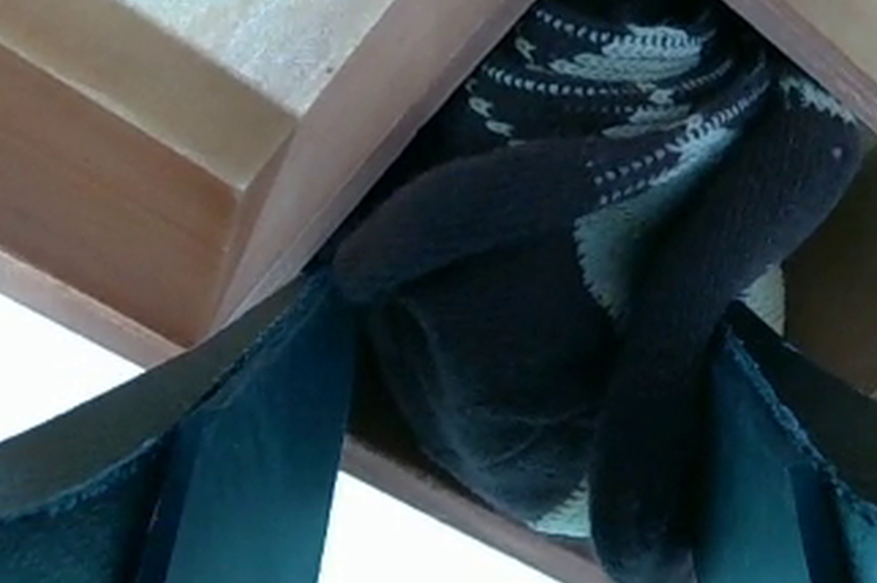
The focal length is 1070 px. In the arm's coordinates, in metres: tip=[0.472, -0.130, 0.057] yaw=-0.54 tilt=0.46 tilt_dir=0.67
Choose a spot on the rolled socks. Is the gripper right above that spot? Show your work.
Rolled socks: pixel (537, 279)
Spot straight below the gripper: (512, 288)
Gap right in the image ≈ 0.001 m
Gap up in the image ≈ 0.011 m
Image right, in the arm's axes = (cos(yaw), sin(yaw)) = (cos(-0.54), sin(-0.54)) = (0.858, -0.514)
Image up, in the arm's axes = (-sin(yaw), cos(yaw)) = (0.514, 0.858)
Move = gap right * image right + gap up * image up = 0.001 * (0.858, -0.514) + 0.011 * (0.514, 0.858) = (0.007, 0.009) m
Target = tip + move = (0.472, -0.130) + (0.007, 0.009) = (0.479, -0.121) m
Distance to move = sqrt(0.007^2 + 0.009^2) = 0.011 m
Lined up (within 0.02 m)? 0.011 < 0.02, so yes
